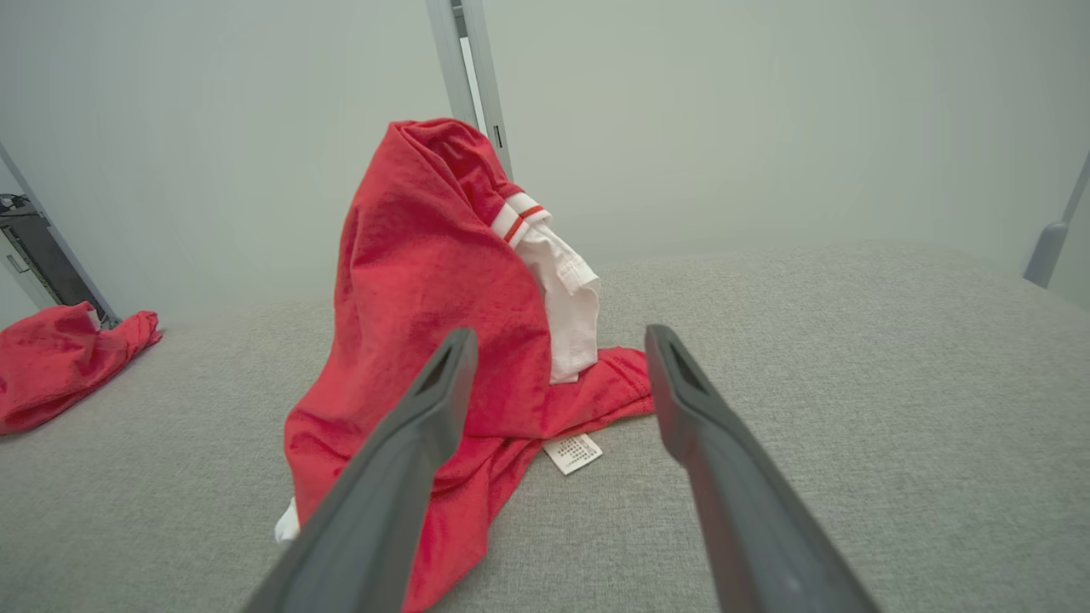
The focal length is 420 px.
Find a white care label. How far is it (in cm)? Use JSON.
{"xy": [573, 452], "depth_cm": 24.1}
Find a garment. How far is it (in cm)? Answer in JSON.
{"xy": [433, 273], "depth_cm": 20.4}
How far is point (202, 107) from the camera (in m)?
0.73
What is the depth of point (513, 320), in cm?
23.0
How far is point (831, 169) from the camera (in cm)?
67.1
